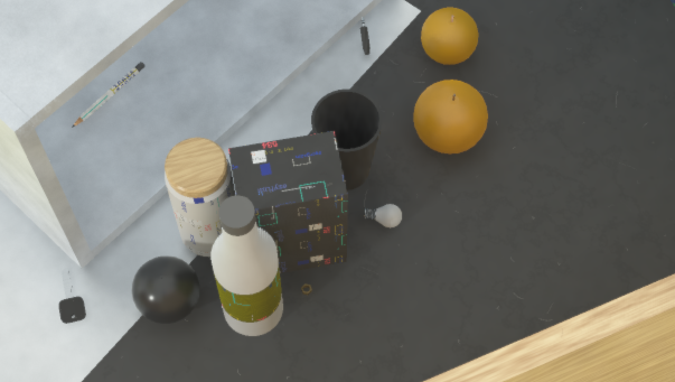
The distance between the camera and the bottle at pixel (246,270) comes out to 1.1 m.
In this image, the depth of the ball at pixel (166,289) is roughly 1.2 m.
A string stretched from the point at (219,252) to the key at pixel (71,303) would measure 0.2 m.
